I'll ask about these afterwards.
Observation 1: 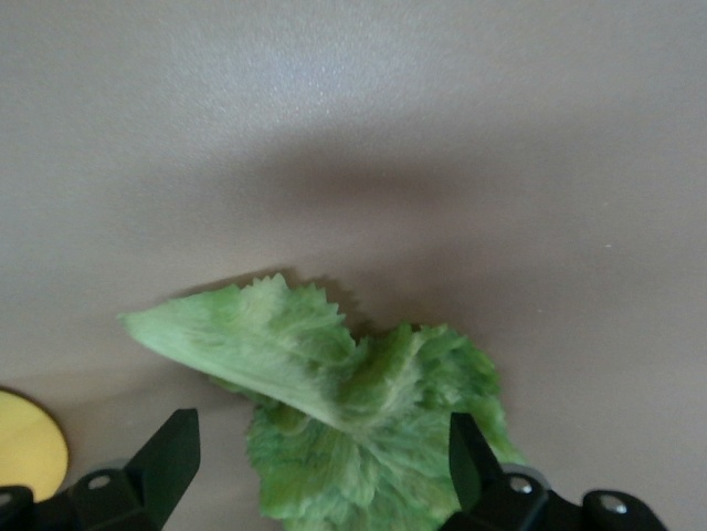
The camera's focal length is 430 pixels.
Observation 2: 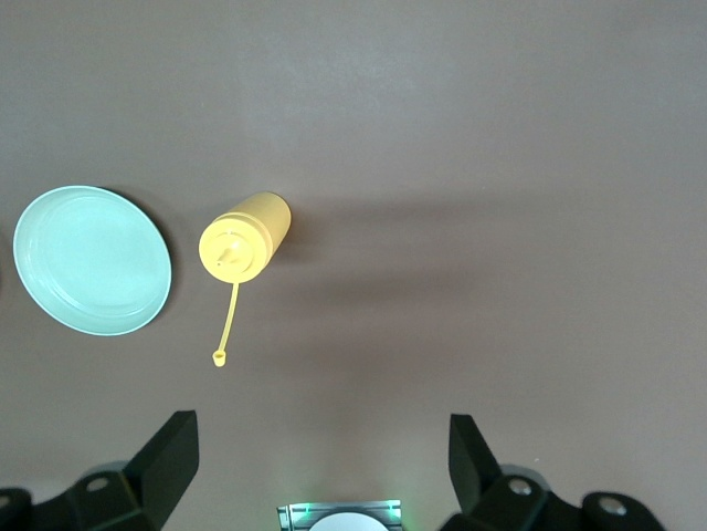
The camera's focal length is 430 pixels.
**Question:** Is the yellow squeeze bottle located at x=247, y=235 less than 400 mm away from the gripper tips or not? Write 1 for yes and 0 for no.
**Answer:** 1

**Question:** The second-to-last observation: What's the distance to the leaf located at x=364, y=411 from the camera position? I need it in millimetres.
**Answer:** roughly 164 mm

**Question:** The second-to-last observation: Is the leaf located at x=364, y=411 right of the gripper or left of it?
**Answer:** right

